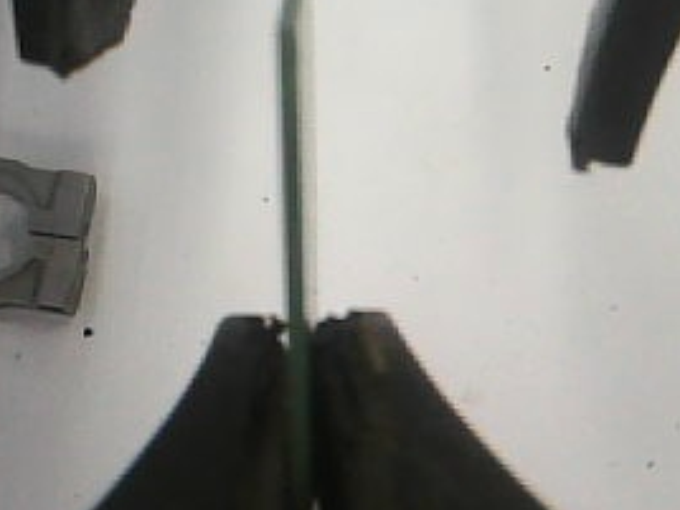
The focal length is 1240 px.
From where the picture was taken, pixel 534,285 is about 0.348 metres away.
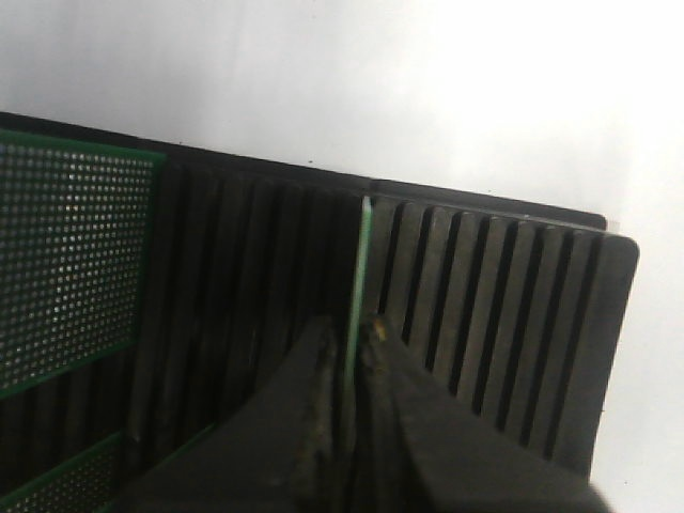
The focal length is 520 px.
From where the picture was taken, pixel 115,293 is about 0.152 metres away.
